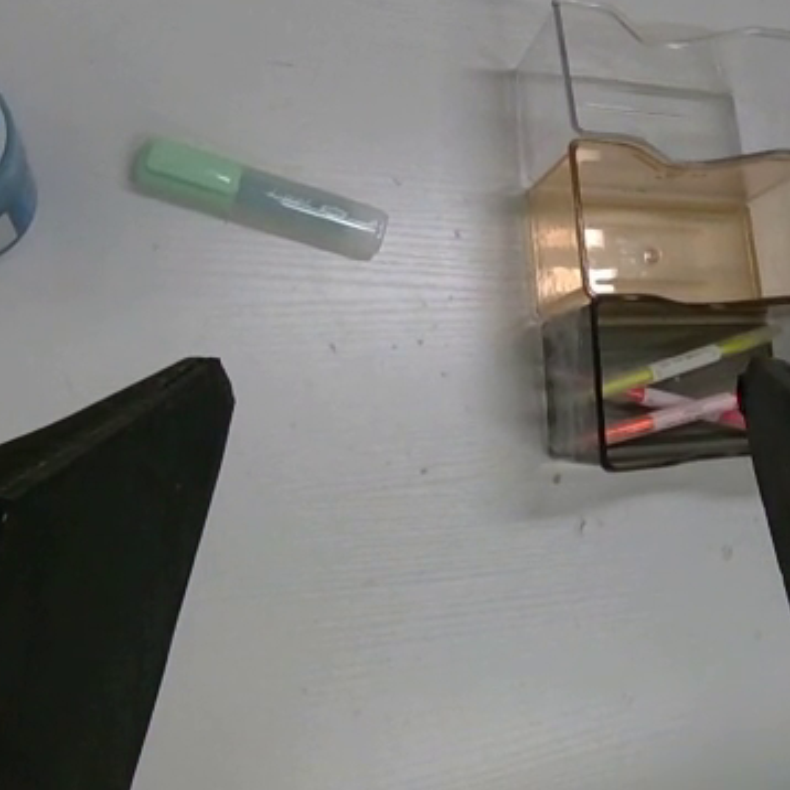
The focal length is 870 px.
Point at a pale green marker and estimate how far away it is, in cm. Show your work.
Pixel: (259, 197)
Endpoints: (136, 160), (382, 237)
Size in pixels = √((382 - 136)² + (237 - 160)²) = 258 px
Physical size ≈ 11.7 cm
Depth = focal length · physical size / size in pixels = 870 · 11.7 / 258 = 39.5 cm
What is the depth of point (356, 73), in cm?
45.2
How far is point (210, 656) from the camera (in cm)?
36.2
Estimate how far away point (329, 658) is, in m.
0.379
